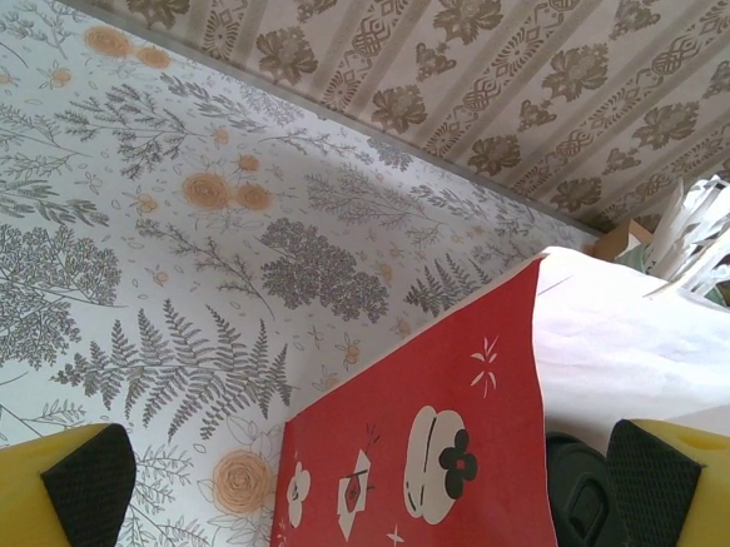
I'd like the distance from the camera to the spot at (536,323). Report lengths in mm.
Close to 205 mm.
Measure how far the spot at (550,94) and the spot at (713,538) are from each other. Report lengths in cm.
About 55.5 cm, straight-line.
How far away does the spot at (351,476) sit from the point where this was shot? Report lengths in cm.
About 23.7 cm.
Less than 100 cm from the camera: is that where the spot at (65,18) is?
Yep.
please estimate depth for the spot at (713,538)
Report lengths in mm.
69 mm from the camera.
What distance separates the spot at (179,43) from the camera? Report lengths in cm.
Looks like 50.5 cm.
